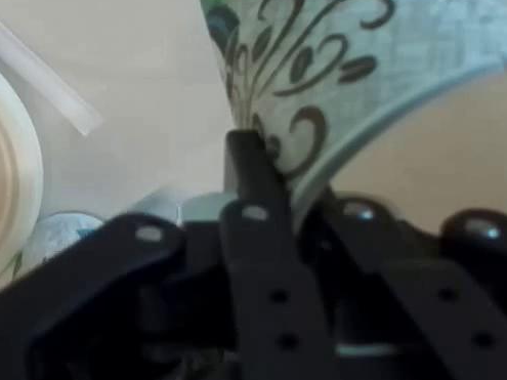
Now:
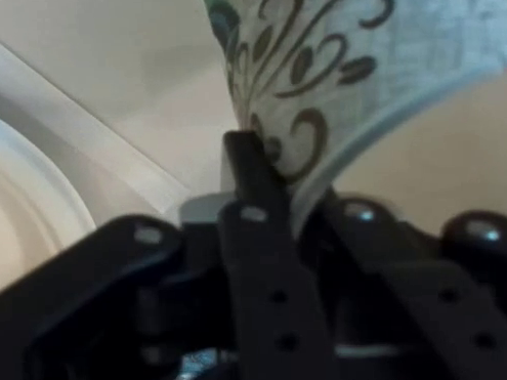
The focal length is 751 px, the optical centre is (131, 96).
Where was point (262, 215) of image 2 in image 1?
on the gripper
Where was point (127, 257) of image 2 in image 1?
on the gripper
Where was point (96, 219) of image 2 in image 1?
[38, 138]
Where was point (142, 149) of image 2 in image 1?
[73, 85]
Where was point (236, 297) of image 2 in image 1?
on the gripper
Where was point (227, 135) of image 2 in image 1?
on the gripper
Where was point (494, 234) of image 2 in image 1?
on the gripper
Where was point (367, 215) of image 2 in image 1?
on the gripper
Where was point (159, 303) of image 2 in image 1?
on the gripper
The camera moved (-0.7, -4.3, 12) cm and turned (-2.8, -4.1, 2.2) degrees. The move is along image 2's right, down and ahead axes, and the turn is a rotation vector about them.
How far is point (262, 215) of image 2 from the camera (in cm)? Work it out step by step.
In image 1: it moves with the camera, so can't triangulate
Depth ≈ 12.7 cm
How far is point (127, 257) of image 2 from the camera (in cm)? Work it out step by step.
In image 1: it moves with the camera, so can't triangulate
Depth ≈ 11.4 cm
